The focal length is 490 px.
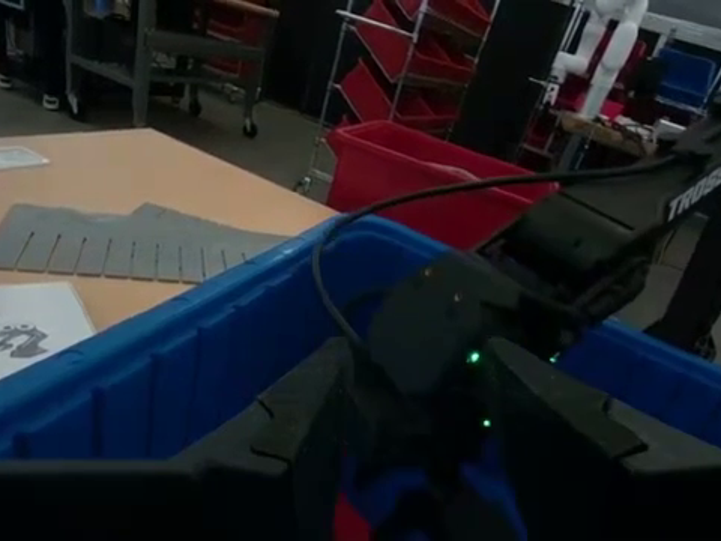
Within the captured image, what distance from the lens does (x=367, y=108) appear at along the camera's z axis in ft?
9.956

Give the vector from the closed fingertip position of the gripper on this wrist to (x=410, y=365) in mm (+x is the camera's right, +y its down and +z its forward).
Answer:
(13, 29, 142)

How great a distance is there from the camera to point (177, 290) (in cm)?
65.0

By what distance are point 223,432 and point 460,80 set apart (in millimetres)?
3843

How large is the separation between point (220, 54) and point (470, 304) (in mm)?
3877

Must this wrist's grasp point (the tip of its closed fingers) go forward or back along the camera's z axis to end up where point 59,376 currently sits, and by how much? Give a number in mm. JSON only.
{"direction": "forward", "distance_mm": 82}

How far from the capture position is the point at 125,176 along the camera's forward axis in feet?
3.072

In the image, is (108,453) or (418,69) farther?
(418,69)

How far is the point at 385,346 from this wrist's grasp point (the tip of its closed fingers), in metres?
0.158

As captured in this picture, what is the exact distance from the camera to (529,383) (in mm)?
81

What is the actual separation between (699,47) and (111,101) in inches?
180.40

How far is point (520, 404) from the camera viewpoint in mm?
84

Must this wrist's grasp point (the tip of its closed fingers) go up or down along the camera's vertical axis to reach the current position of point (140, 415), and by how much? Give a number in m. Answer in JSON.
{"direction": "down", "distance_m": 0.050}

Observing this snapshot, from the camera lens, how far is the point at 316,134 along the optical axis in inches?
184.75

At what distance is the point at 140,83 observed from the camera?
296.6 cm

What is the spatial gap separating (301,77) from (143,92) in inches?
90.49

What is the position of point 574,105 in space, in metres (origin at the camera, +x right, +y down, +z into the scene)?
(1.119, -0.860, 2.503)

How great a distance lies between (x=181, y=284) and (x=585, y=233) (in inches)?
21.31

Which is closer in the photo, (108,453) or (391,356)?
(108,453)

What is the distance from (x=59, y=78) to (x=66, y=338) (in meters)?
3.558

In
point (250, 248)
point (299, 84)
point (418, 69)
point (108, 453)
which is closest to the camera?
point (108, 453)

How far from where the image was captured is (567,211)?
0.292 metres

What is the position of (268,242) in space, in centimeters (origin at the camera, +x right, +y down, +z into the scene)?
(-16.0, -4.8, 85.1)

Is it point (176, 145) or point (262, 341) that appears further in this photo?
point (176, 145)

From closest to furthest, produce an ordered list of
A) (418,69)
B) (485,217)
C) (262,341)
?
1. (262,341)
2. (485,217)
3. (418,69)

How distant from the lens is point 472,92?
366.3cm

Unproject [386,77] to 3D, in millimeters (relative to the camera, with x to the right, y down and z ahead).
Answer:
(160, -1165, 2935)
